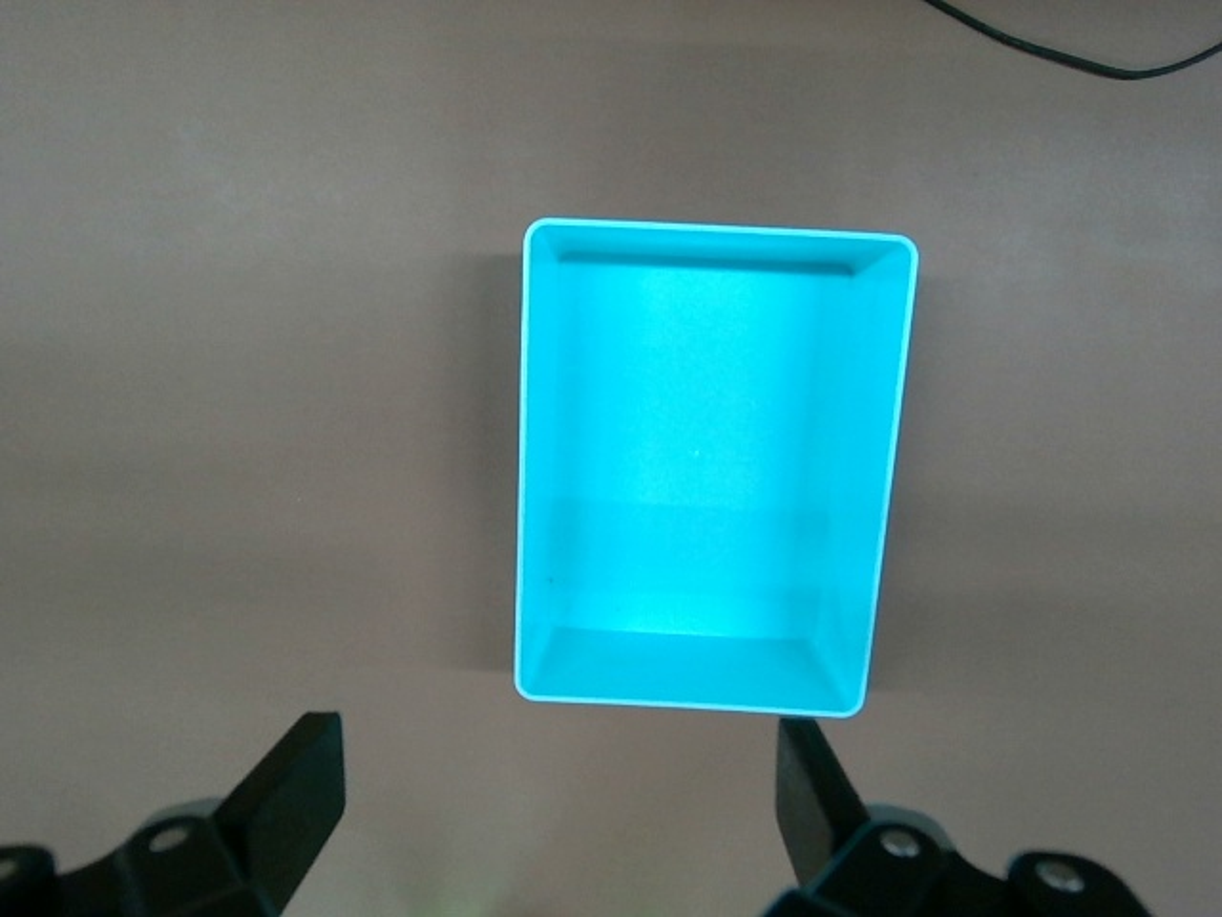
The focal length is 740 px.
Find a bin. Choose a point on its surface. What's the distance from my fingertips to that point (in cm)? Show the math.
Where the fingertips would meet: at (567, 730), depth ~ 16.4 cm
Bin: at (879, 480), depth ~ 47.3 cm
Ahead = object depth - fingertip depth = 47.3 - 16.4 = 30.9 cm
Right of the fingertips ~ 18.0 cm
Down from the fingertips ~ -4.8 cm
Distance = sqrt(ahead**2 + right**2 + down**2) = sqrt(30.9**2 + 18.0**2 + (-4.8)**2) = 36.1 cm
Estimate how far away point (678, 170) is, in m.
0.53
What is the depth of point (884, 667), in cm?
58.6
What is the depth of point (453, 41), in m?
0.52
